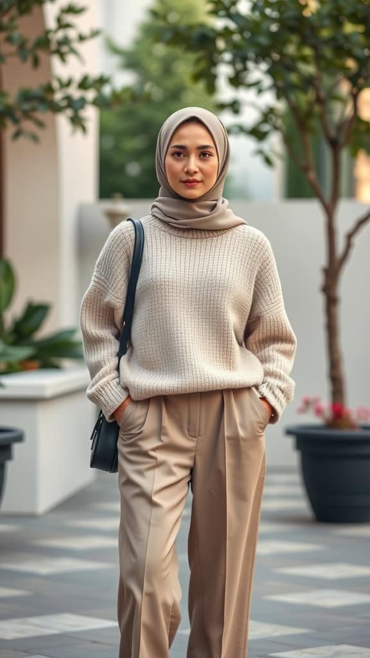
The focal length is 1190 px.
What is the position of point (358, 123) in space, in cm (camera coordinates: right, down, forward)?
(116, -138, 799)

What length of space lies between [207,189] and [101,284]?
407 millimetres

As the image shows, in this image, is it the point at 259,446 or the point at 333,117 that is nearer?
the point at 259,446

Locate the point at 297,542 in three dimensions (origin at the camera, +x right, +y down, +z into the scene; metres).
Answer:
(0.64, 1.22, 6.82)

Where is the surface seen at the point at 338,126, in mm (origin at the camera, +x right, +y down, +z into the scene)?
(1024, -1349, 7902)

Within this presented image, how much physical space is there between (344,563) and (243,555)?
2894 millimetres

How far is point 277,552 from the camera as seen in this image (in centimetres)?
645

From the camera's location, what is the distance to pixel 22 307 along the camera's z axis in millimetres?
10438

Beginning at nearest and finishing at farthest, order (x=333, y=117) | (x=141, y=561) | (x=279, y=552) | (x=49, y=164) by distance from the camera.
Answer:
1. (x=141, y=561)
2. (x=279, y=552)
3. (x=49, y=164)
4. (x=333, y=117)

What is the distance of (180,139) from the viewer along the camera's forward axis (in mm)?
3338

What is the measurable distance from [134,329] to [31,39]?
6679 mm

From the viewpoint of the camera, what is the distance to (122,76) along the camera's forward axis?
178ft

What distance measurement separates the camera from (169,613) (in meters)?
3.18

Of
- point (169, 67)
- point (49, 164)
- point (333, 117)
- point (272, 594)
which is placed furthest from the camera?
point (169, 67)

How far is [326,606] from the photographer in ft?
16.6

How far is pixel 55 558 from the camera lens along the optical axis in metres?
6.23

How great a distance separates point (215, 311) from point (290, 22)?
4.44 meters

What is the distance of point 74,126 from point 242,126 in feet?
4.57

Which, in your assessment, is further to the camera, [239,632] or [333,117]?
[333,117]

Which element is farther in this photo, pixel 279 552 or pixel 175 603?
pixel 279 552

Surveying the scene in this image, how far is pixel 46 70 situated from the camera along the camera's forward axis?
9750mm

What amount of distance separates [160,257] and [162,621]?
3.26 ft

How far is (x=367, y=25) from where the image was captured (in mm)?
7105
